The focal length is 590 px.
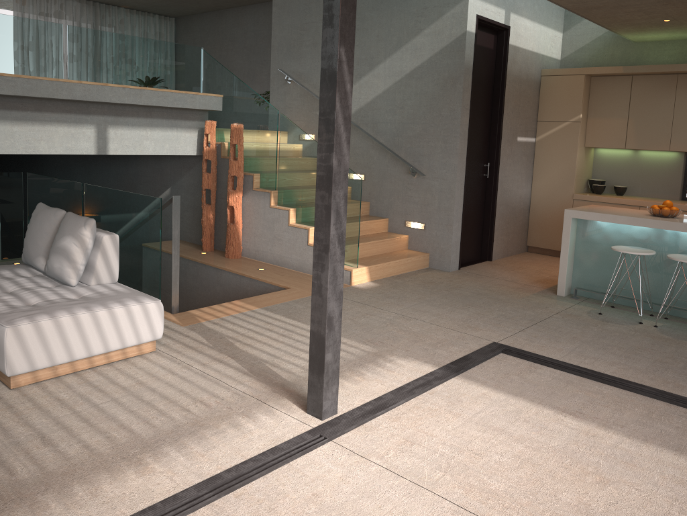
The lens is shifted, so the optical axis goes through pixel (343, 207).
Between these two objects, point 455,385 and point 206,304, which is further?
point 206,304

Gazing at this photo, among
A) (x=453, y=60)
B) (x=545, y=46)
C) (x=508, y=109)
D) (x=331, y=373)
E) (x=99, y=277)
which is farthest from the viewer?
(x=545, y=46)

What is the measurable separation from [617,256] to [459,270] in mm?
1823

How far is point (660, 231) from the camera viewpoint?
5611 mm

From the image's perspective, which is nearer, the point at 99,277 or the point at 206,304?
the point at 99,277

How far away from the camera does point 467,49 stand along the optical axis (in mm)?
6720

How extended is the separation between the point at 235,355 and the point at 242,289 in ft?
7.90

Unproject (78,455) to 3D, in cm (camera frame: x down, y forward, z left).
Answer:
(116, 278, 124)

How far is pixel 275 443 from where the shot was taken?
2.97m

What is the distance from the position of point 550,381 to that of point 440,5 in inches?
179

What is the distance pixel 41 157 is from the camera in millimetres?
11193

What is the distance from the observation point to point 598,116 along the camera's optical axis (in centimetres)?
794

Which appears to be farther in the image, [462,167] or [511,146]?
[511,146]

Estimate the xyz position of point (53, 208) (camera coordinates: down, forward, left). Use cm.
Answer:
(0, 463, 227)

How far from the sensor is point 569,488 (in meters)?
2.73

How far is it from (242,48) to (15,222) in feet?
26.1

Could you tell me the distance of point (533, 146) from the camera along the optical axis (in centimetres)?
830

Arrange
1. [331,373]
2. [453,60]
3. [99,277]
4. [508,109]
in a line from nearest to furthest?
[331,373] → [99,277] → [453,60] → [508,109]

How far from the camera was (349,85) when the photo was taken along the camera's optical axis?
3.07 m

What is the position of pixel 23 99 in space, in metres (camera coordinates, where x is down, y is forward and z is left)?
(-1.09, 5.96, 3.22)

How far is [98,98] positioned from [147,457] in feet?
14.7

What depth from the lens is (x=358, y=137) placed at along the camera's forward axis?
7809mm

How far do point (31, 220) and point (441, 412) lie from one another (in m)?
3.48
